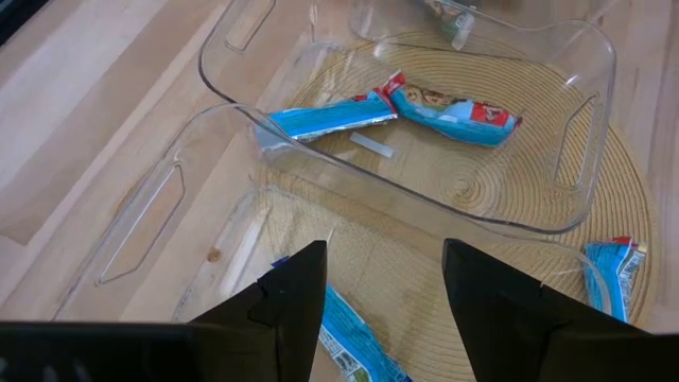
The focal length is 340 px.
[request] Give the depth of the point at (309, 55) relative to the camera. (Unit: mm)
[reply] 349 mm, roughly.
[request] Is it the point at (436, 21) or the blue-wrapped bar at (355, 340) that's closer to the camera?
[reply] The blue-wrapped bar at (355, 340) is in front.
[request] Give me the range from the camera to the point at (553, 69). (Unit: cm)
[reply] Looks like 36.7 cm.
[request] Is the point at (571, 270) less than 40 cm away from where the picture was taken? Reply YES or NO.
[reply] YES
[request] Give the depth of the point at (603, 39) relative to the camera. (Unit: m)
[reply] It's about 0.389 m away.
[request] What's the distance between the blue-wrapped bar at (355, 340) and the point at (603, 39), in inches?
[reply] My estimate is 16.9 in.
